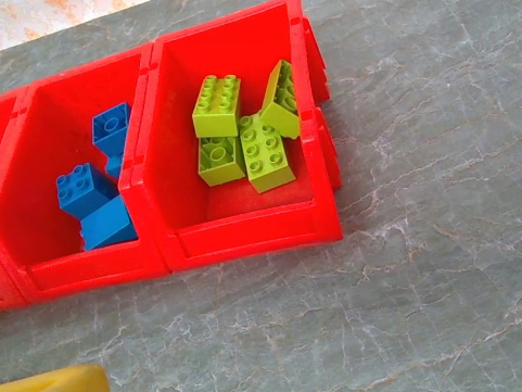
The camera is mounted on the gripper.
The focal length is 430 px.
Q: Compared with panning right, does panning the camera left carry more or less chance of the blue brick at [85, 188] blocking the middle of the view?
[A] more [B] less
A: [A] more
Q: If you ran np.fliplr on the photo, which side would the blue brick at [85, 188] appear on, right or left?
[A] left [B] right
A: [B] right
